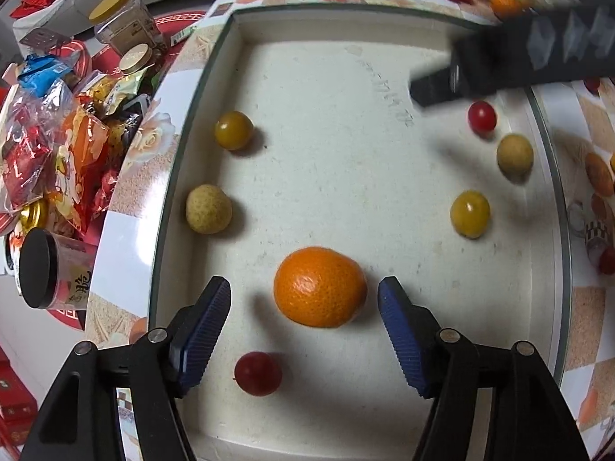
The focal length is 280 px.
Prompt: How wide should I open the fingers to get around the orange mandarin (cm)? Round it.
Response: Around 4 centimetres, I'd say.

Prompt: Which is closer to the camera if you compare the white tray and the red cherry tomato?
Response: The red cherry tomato is closer.

